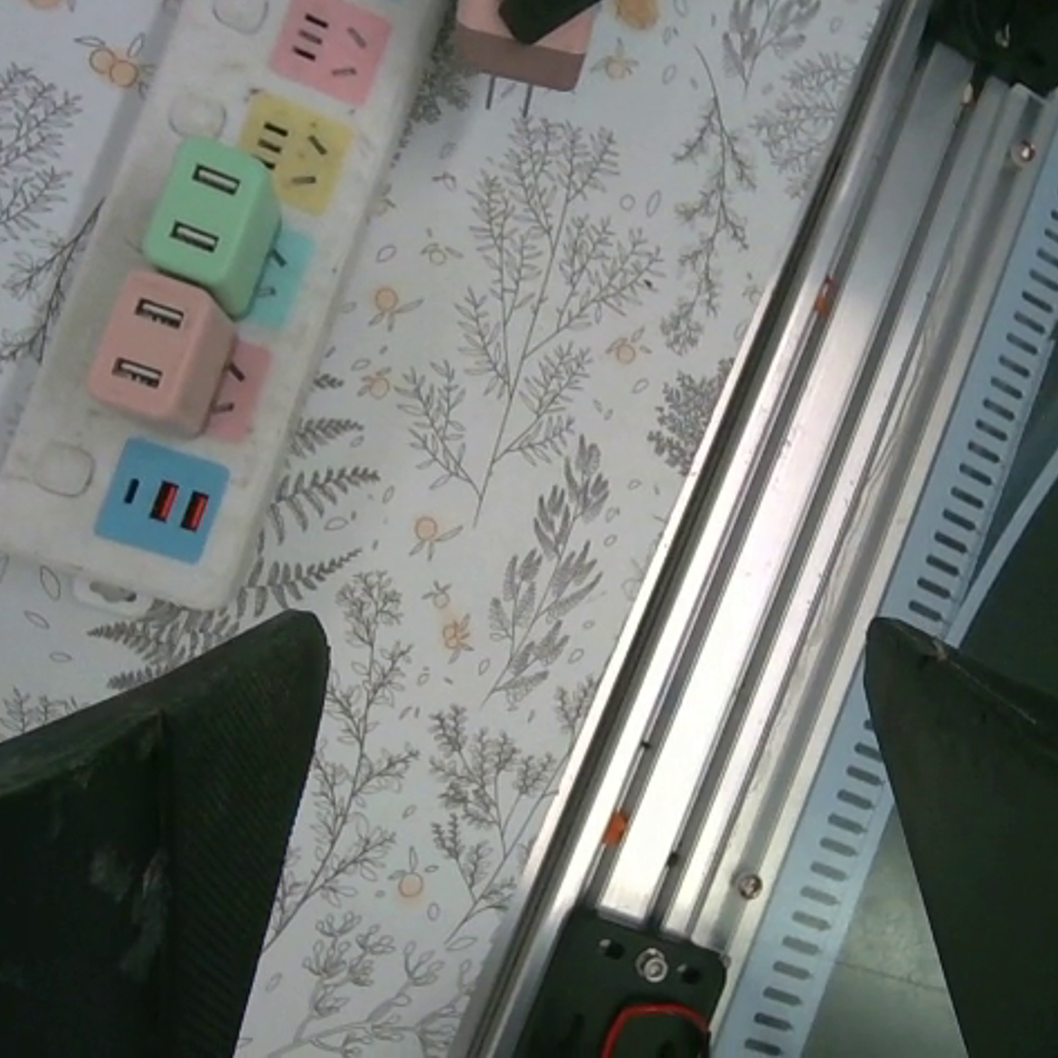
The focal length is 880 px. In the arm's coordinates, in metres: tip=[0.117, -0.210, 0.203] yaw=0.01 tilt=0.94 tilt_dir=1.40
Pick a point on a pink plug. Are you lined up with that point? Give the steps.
Pink plug: pixel (157, 370)
Where the gripper would land, going straight down: (478, 594)
Gap right in the picture ~ -0.099 m
Gap up in the picture ~ 0.067 m
Picture right, in the arm's axes = (cos(yaw), sin(yaw)) = (cos(0.01), sin(0.01)) = (1.000, 0.010)
Picture up, in the arm's axes = (-sin(yaw), cos(yaw)) = (-0.010, 1.000)
Move = gap right * picture right + gap up * picture up = -0.099 * (1.000, 0.010) + 0.067 * (-0.010, 1.000) = (-0.100, 0.066) m
Target = tip + move = (0.117, -0.210) + (-0.100, 0.066) = (0.017, -0.144) m
Distance to move = sqrt((-0.100)**2 + 0.066**2) = 0.120 m
Lined up (within 0.02 m)? 0.120 >= 0.02, so no
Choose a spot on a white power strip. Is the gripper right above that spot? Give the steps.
White power strip: pixel (296, 74)
Where the gripper would land, going straight down: (478, 594)
Gap right in the picture ~ -0.068 m
Gap up in the picture ~ 0.180 m
Picture right, in the arm's axes = (cos(yaw), sin(yaw)) = (cos(0.01), sin(0.01)) = (1.000, 0.010)
Picture up, in the arm's axes = (-sin(yaw), cos(yaw)) = (-0.010, 1.000)
Move = gap right * picture right + gap up * picture up = -0.068 * (1.000, 0.010) + 0.180 * (-0.010, 1.000) = (-0.070, 0.179) m
Target = tip + move = (0.117, -0.210) + (-0.070, 0.179) = (0.047, -0.031) m
Distance to move = sqrt((-0.070)**2 + 0.179**2) = 0.192 m
Lined up (within 0.02 m)? 0.192 >= 0.02, so no
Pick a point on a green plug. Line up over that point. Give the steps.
Green plug: pixel (213, 229)
Where the gripper would land, going straight down: (478, 594)
Gap right in the picture ~ -0.085 m
Gap up in the picture ~ 0.108 m
Picture right, in the arm's axes = (cos(yaw), sin(yaw)) = (cos(0.01), sin(0.01)) = (1.000, 0.010)
Picture up, in the arm's axes = (-sin(yaw), cos(yaw)) = (-0.010, 1.000)
Move = gap right * picture right + gap up * picture up = -0.085 * (1.000, 0.010) + 0.108 * (-0.010, 1.000) = (-0.086, 0.107) m
Target = tip + move = (0.117, -0.210) + (-0.086, 0.107) = (0.031, -0.103) m
Distance to move = sqrt((-0.086)**2 + 0.107**2) = 0.137 m
Lined up already (within 0.02 m)? 0.137 >= 0.02, so no
